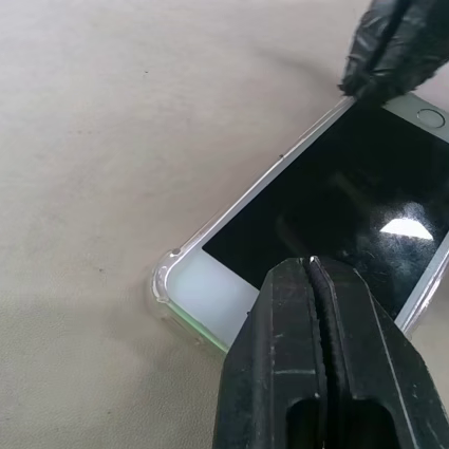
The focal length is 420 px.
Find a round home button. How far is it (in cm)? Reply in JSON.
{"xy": [429, 116], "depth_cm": 16.0}
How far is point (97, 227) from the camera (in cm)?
10.8
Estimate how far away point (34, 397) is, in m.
0.084
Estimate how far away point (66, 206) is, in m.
0.110
